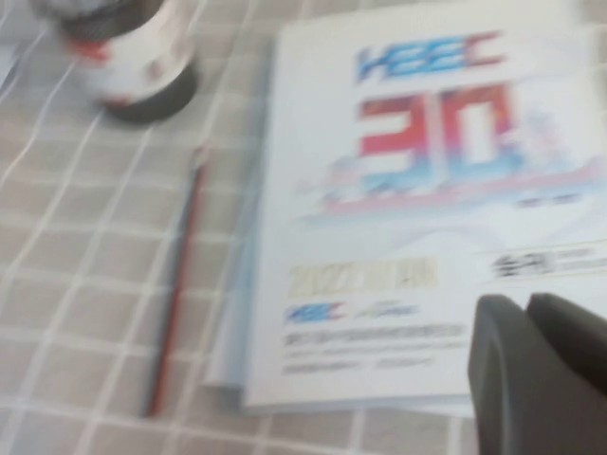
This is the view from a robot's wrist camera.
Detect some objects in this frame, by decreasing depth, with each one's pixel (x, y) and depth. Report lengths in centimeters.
1. jar with black base: [135, 58], 39.3 cm
2. red and black pencil: [192, 208], 39.1 cm
3. white book: [423, 161], 36.0 cm

